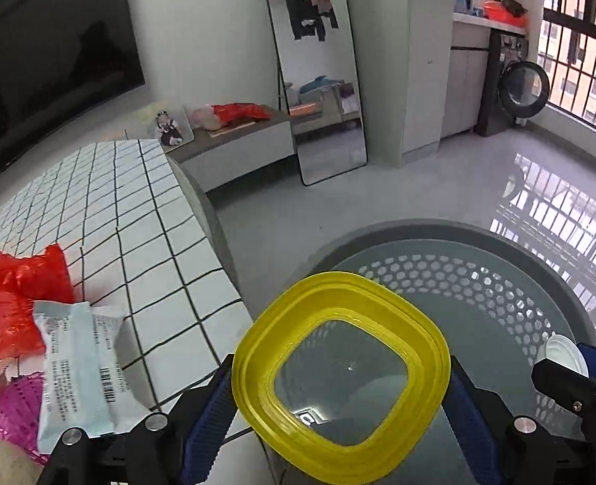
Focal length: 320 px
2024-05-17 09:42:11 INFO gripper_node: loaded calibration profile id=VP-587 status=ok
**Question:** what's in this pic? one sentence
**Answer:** A gripper in a home interior holds a yellow-rimmed, see-through lid-like object above a round grey container, beside a white gridded surface.

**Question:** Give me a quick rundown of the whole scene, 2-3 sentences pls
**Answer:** A gripper is holding a yellow rounded-square ring or lid with a clear middle over a big round grey container with holes around its side. On the left is a white surface with a black grid, with a pale packet and red plastic on it. Behind are a leaning mirror, a low bench, a dark screen and a front-loading washing machine near a barred window.

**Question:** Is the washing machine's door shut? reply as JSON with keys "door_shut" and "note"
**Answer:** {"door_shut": false, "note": "The washing machine's round door is swung open."}

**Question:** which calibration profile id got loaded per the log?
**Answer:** The loaded calibration profile id is VP-587.

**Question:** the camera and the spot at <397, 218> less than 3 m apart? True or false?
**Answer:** true

